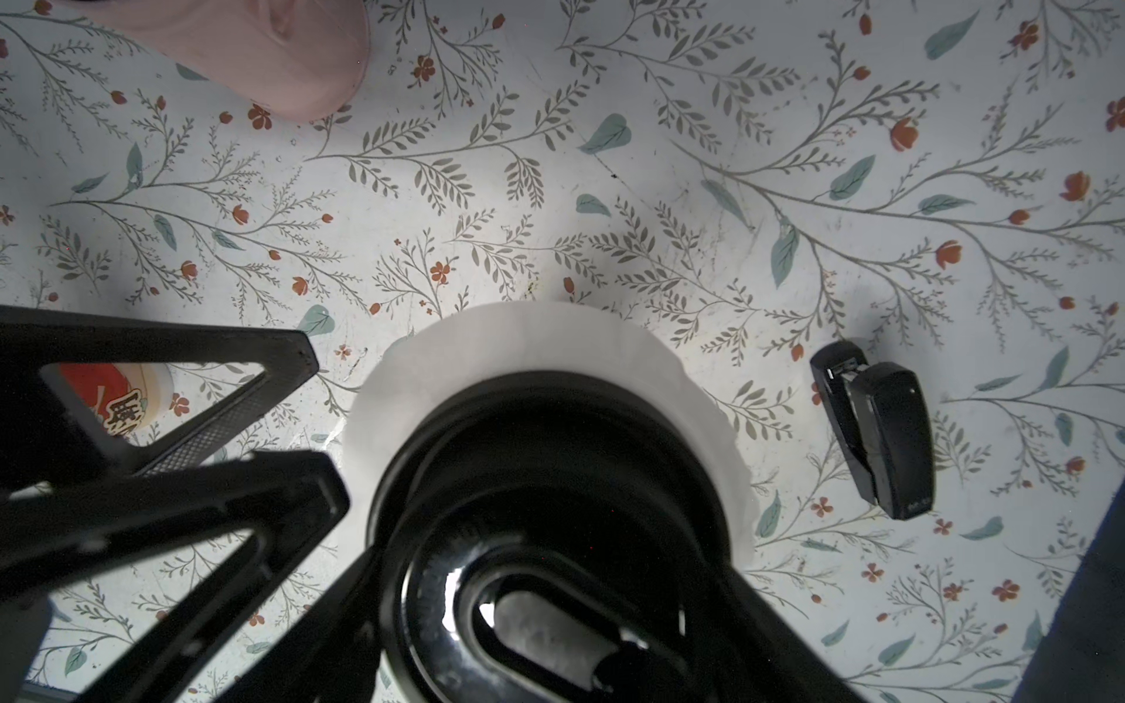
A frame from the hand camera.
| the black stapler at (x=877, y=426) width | 5.5 cm |
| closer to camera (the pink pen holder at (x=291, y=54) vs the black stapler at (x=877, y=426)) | The pink pen holder |
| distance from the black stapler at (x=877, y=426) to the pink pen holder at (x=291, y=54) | 35.8 cm |
